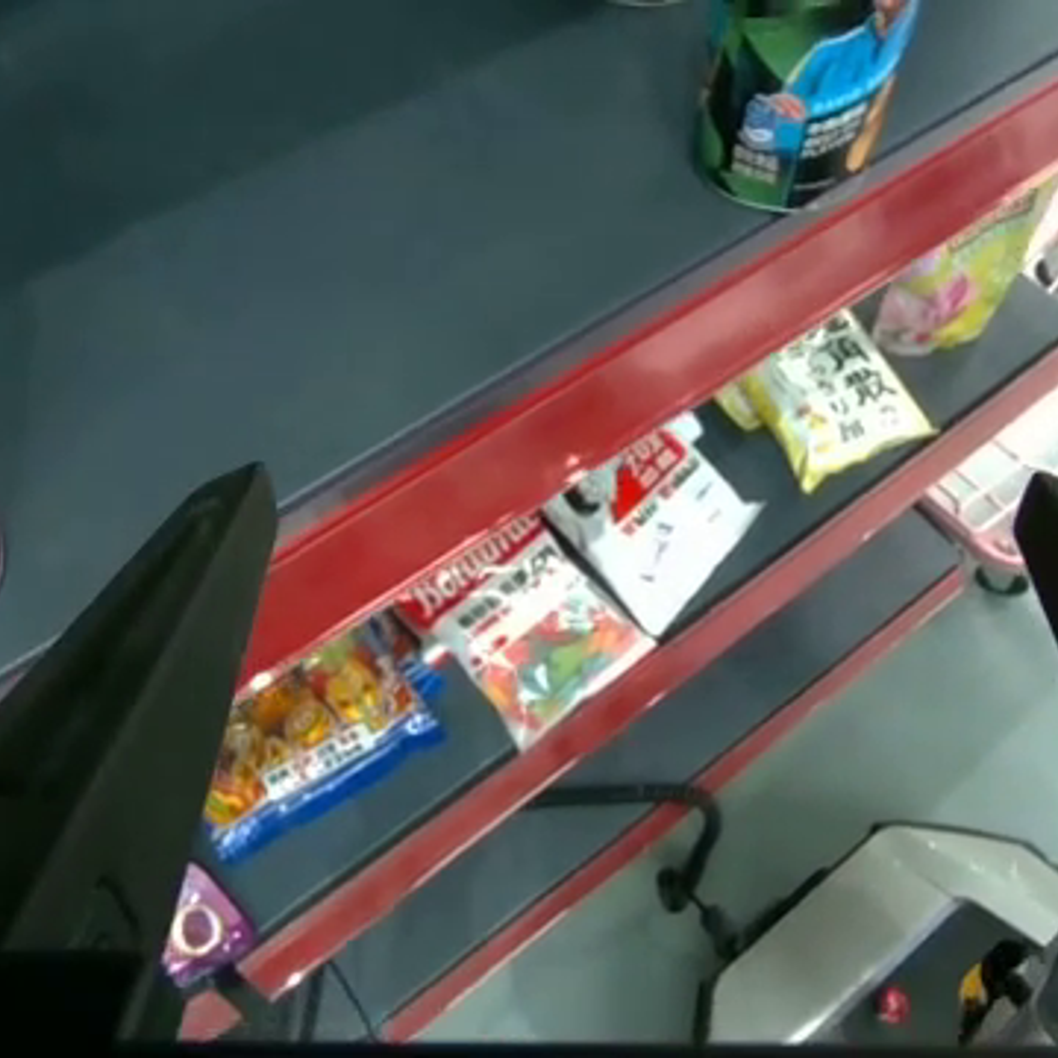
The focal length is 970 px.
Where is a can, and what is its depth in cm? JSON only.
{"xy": [806, 54], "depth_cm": 30.4}
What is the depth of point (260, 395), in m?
0.315
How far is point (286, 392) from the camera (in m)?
0.316
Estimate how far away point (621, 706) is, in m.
0.723
